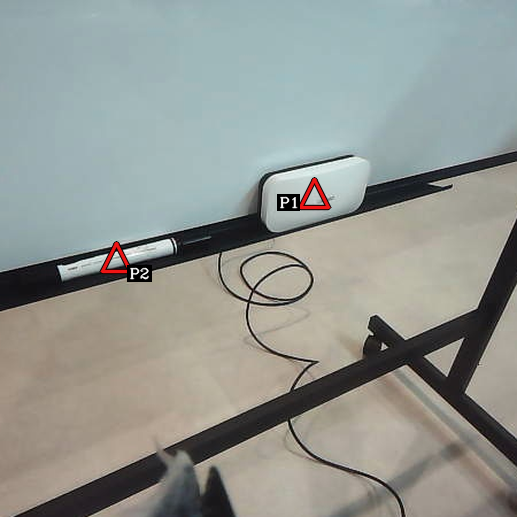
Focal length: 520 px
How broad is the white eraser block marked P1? Close to 61 mm.
